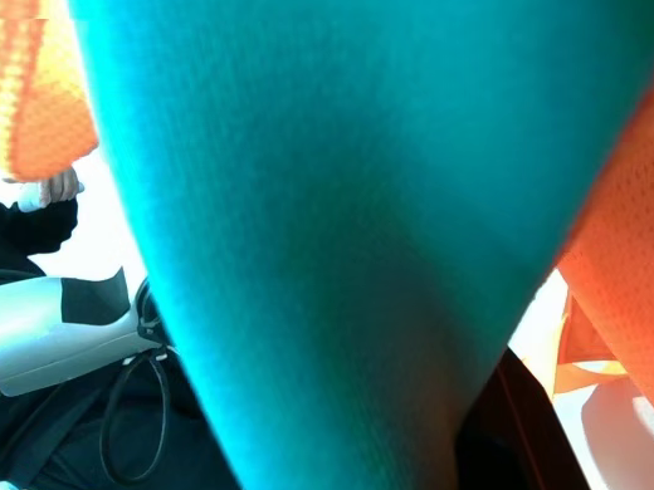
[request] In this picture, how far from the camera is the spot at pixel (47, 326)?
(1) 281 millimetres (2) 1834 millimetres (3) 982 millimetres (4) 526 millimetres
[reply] 1
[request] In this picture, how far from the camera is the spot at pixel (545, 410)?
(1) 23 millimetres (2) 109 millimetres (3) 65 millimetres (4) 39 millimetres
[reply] 3
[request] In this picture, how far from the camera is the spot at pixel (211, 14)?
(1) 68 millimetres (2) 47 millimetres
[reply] 2
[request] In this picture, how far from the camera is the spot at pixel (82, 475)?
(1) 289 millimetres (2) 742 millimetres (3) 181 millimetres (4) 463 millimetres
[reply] 2
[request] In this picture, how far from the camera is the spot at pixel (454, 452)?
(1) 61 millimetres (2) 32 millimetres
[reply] 1
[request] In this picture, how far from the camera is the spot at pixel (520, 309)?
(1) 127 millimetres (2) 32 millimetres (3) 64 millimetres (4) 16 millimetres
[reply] 3
